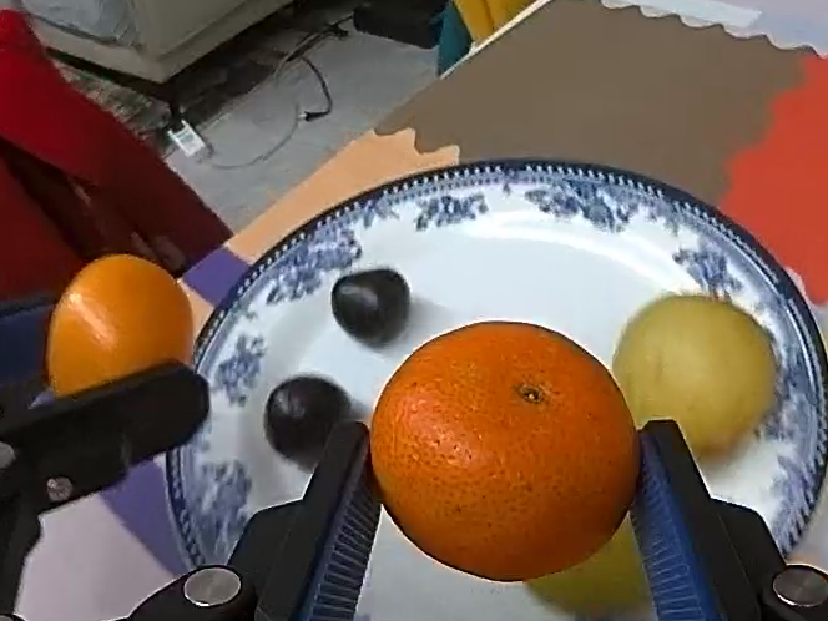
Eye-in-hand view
Of the two, the larger orange at [503, 443] and the yellow-green fruit at [696, 364], the one nearest the camera is the larger orange.
Edge to edge, the larger orange at [503, 443] spans 1.5 inches.
The blue-and-white plate sits 11.8 inches from the camera.
